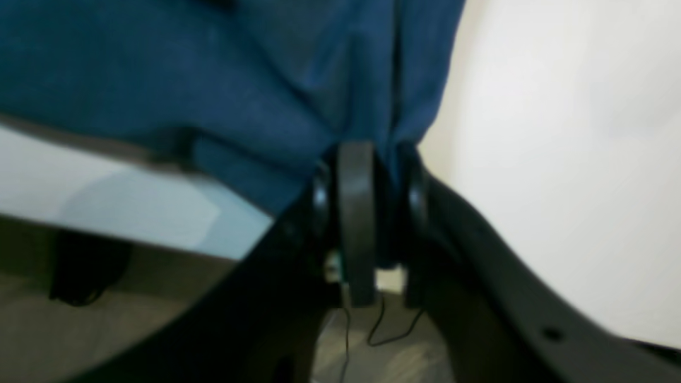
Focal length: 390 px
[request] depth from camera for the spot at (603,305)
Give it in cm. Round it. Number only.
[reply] 18
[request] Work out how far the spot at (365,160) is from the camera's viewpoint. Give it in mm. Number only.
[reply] 93
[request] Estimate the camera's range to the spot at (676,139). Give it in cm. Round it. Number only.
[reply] 16
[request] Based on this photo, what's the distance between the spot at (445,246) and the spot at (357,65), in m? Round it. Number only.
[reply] 0.06
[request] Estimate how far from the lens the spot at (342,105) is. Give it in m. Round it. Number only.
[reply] 0.12
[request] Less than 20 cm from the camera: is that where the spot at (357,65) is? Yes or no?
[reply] yes
